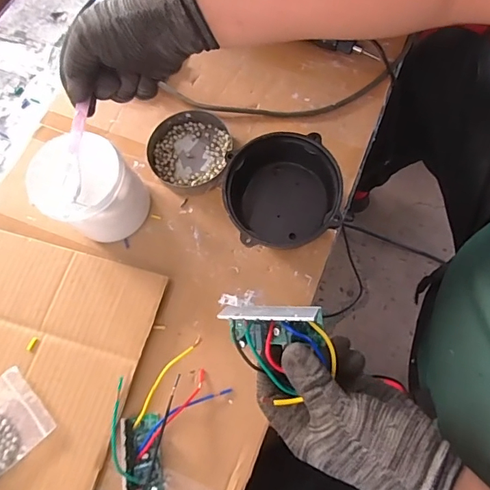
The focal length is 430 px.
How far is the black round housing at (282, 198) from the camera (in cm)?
49.9
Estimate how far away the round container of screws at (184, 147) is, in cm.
55.9
